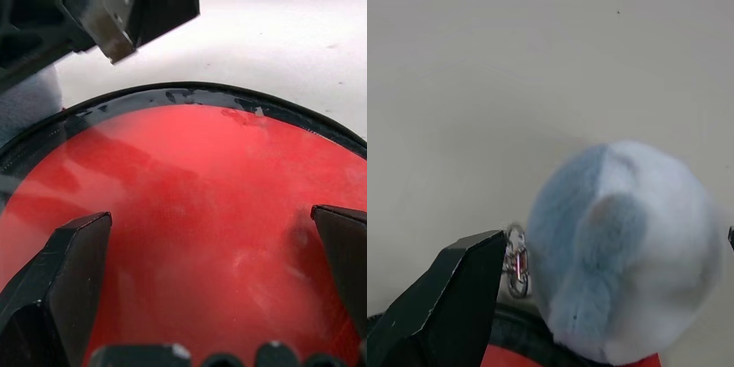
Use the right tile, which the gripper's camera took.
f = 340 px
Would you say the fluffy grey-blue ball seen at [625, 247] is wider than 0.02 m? yep
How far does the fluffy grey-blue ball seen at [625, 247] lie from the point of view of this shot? 0.079 m
